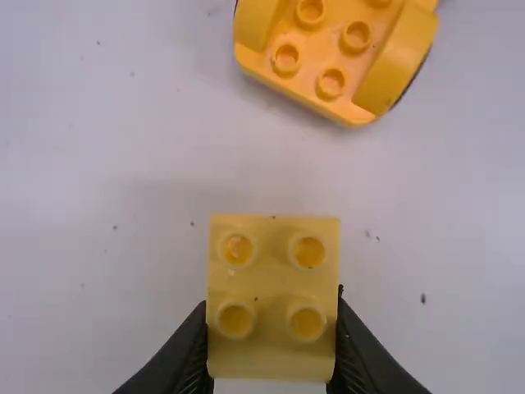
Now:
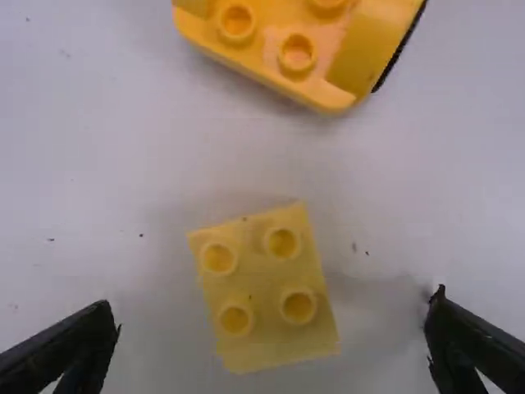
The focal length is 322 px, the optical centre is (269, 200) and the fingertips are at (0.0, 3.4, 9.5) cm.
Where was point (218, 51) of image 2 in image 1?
[269, 77]
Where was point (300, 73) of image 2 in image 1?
[333, 97]
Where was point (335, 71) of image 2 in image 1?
[360, 96]
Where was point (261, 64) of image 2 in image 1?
[303, 89]
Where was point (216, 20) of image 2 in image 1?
[269, 53]
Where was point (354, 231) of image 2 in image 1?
[367, 222]
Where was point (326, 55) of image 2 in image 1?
[353, 83]
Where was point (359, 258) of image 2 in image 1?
[371, 244]
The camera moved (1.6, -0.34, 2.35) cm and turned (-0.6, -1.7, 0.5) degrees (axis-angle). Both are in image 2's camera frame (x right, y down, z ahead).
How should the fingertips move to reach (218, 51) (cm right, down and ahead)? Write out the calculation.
Match in image 1: (269, 77)
Lens distortion: small
Without the rotation = (269, 77) rotated by (0.6, 1.7, -0.5) degrees = (277, 73)
Disparity in x = 277 - 218 = 59 px
Pixels from centre = 277 - 269 = 8 px
Depth = (focal length * move right - pixels from centre * move ahead) / disparity = (322 * 1.6 - 8 * 2.35) / 59 = (515.2 - 18.8) / 59 = 496.4 / 59 = 8.4 cm
Right of the camera = (x - centre x) * depth / focal length = (218 - 269) * 8.4 / 322 = -1.3 cm
Down from the camera = (y - centre y) * depth / focal length = (51 - 200) * 8.4 / 322 = -3.9 cm
Offset = (right, down, depth) - fingertips = (-1.3, -3.9, 8.4) - (0.0, 3.4, 9.5) = (-1.3, -7.3, -1.1) cm
If I closed now, would that point be between the fingertips? no
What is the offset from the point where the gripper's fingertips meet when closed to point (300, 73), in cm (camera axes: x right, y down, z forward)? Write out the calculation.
Match in image 1: (333, 97)
Lens distortion: small
Without the rotation = (333, 97) rotated by (0.6, 1.7, -0.5) degrees = (342, 92)
Disparity in x = 342 - 300 = 42 px
Pixels from centre = 342 - 269 = 73 px
Depth = (focal length * move right - pixels from centre * move ahead) / disparity = (322 * 1.6 - 73 * 2.35) / 42 = (515.2 - 171.55) / 42 = 343.65 / 42 = 8.2 cm
Right of the camera = (x - centre x) * depth / focal length = (300 - 269) * 8.2 / 322 = 0.8 cm
Down from the camera = (y - centre y) * depth / focal length = (73 - 200) * 8.2 / 322 = -3.2 cm
Offset = (right, down, depth) - fingertips = (0.8, -3.2, 8.2) - (0.0, 3.4, 9.5) = (0.8, -6.6, -1.3) cm
If I closed now, would that point be between the fingertips? no
